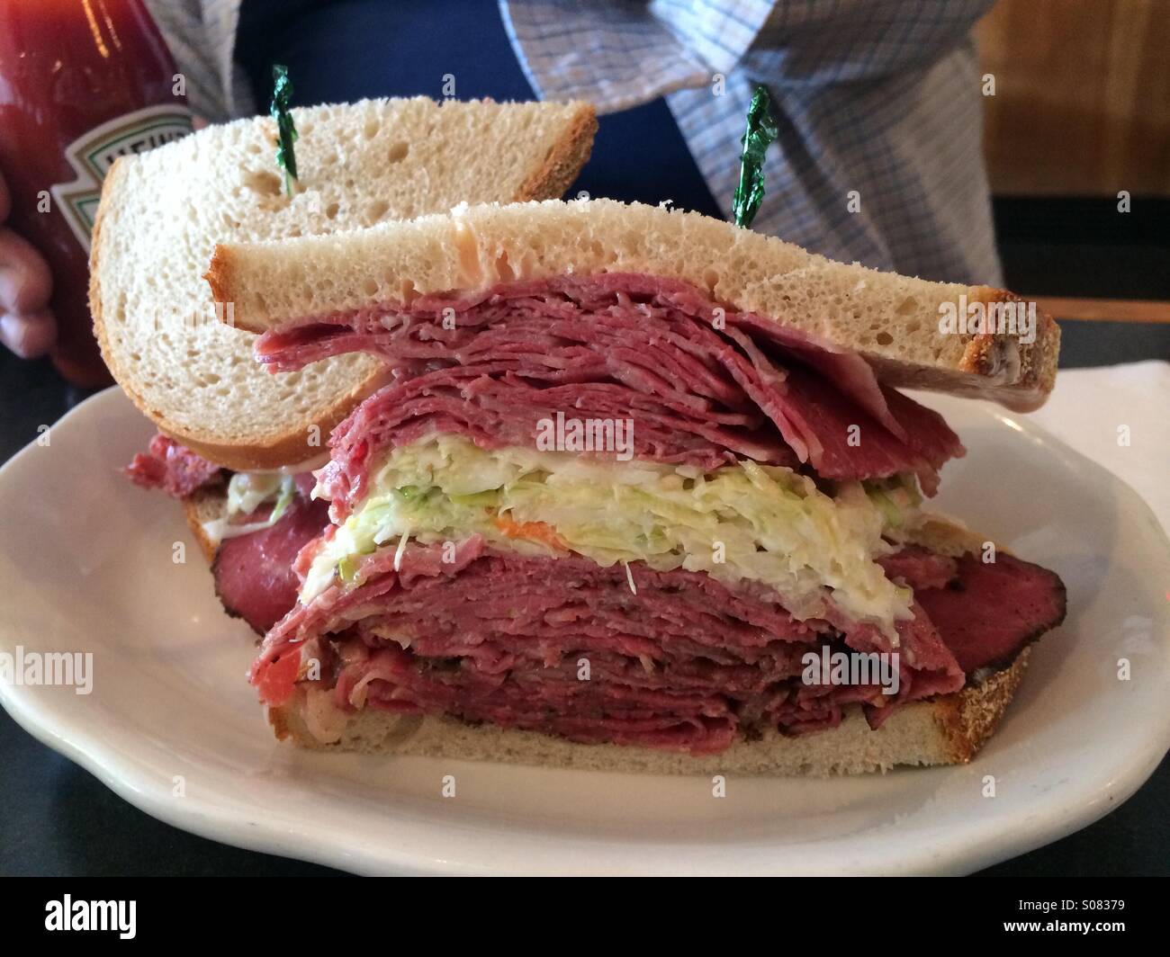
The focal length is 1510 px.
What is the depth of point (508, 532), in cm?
25.1
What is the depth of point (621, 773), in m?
0.266
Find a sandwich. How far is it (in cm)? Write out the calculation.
Position in the image: (639, 498)
Edges: (218, 311), (1054, 575)
Apparent size = sqrt((1054 - 218)^2 + (575 - 311)^2) = 877 px
Physical size: about 14.5 cm
Distance from the camera = focal length * physical size / apparent size = 1510 * 14.5 / 877 = 25.0 cm
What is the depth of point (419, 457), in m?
0.249
